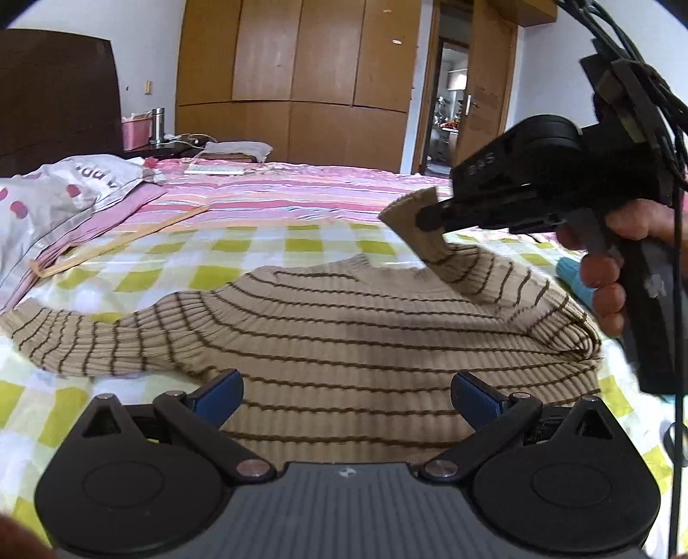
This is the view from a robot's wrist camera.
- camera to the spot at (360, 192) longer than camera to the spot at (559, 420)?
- Yes
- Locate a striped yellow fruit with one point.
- Striped yellow fruit not found
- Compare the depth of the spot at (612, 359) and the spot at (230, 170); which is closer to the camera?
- The spot at (612, 359)
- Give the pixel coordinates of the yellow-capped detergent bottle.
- No yellow-capped detergent bottle in this image
